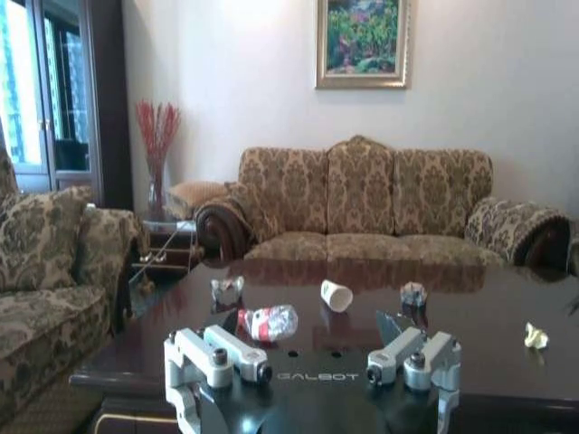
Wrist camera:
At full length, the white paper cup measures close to 9.8 cm.
